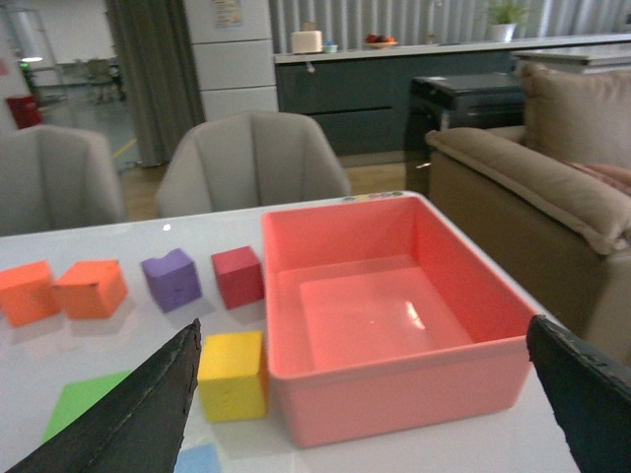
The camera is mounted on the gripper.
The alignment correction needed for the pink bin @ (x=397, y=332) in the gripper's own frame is 3.7 inches to the right and 10.9 inches down.
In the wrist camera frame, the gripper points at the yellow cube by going down.
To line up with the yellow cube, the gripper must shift left.
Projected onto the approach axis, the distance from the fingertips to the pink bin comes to 11.6 inches.
